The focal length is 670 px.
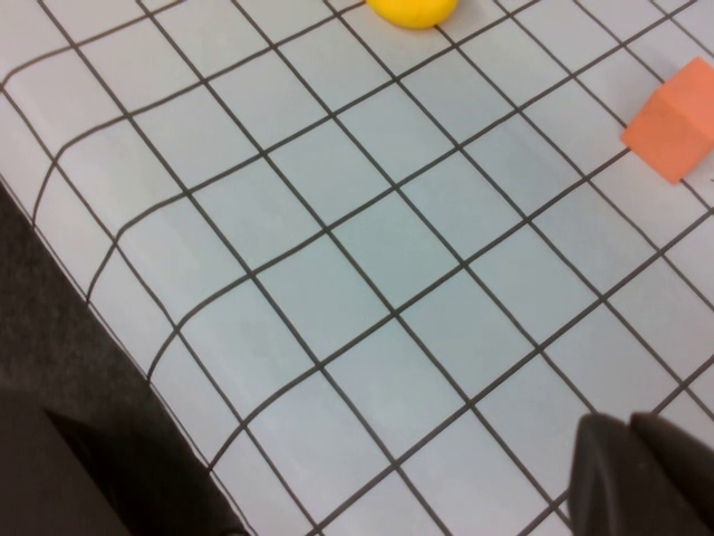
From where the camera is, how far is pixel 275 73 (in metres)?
0.335

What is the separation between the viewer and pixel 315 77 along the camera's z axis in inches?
13.29

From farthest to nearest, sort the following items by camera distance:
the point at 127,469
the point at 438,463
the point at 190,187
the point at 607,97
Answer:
the point at 127,469 → the point at 607,97 → the point at 190,187 → the point at 438,463

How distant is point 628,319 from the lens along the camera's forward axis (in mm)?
303

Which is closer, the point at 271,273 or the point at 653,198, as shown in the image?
the point at 271,273

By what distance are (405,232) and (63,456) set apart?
0.666 metres

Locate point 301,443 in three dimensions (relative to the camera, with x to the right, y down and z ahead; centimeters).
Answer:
(-1.8, 6.5, 26.2)

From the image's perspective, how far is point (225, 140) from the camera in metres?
0.315

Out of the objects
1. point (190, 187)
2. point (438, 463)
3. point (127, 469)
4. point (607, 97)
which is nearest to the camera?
point (438, 463)

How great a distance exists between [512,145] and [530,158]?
11 millimetres

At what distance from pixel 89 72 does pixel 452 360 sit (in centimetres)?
21.5

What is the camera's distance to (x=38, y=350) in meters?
0.913

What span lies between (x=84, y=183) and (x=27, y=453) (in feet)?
1.985

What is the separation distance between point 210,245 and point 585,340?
0.168 metres

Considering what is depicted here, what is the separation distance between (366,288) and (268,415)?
0.069 m

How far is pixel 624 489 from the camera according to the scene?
3.41 inches

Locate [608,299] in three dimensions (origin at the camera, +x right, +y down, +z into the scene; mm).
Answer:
(117, 11, 305)

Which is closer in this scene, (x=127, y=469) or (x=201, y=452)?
(x=201, y=452)

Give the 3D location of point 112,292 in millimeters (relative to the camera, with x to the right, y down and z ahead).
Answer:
(-101, 7, 290)

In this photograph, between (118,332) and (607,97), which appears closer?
(118,332)

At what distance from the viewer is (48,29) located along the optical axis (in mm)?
328

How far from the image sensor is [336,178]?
314mm

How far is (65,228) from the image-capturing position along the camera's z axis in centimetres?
30.1
